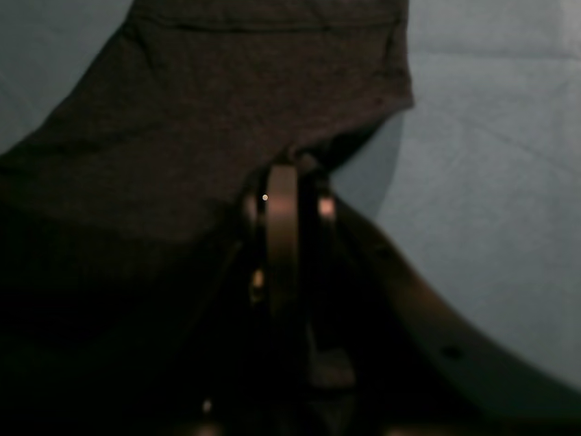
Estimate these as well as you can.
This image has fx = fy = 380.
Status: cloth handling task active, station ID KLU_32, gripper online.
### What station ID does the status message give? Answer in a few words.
KLU_32

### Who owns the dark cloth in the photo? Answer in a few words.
Can't tell from the photo.

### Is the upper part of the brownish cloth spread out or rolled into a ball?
The upper part of the cloth is spread out.

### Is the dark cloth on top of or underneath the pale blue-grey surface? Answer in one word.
On

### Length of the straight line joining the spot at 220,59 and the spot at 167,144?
approximately 5.3 centimetres

